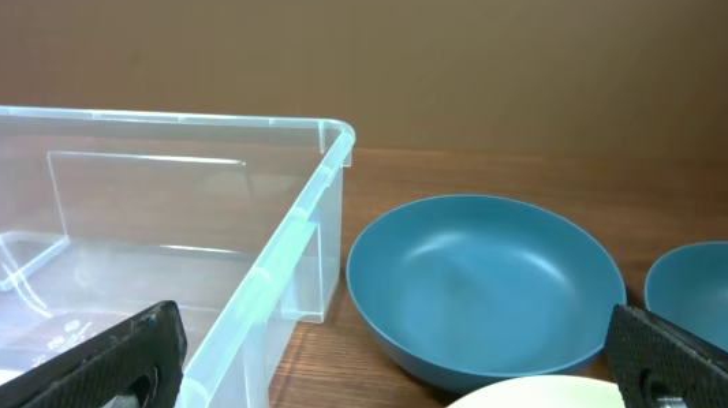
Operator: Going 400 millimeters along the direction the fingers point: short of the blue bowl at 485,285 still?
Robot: No
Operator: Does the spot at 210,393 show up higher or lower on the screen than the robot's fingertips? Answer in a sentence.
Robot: In the image, the spot at 210,393 appears lower than the robot's fingertips.
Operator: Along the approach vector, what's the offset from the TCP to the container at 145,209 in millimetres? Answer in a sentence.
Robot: Along the gripper's pointing direction, the container at 145,209 lies ahead of the fingertips by 276 millimeters.
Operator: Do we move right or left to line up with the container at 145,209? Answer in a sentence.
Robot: Horizontally, the container at 145,209 is offset from the gripper to the left.
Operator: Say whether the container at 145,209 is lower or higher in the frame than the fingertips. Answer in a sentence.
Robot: In the frame, the container at 145,209 appears higher than the fingertips.
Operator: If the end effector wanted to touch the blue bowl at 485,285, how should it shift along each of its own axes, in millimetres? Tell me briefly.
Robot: You'd move 65 millimeters right, 181 millimeters down and 228 millimeters forward.
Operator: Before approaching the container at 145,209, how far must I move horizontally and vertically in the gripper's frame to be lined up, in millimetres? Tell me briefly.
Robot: It's 242 millimeters left and 136 millimeters down.
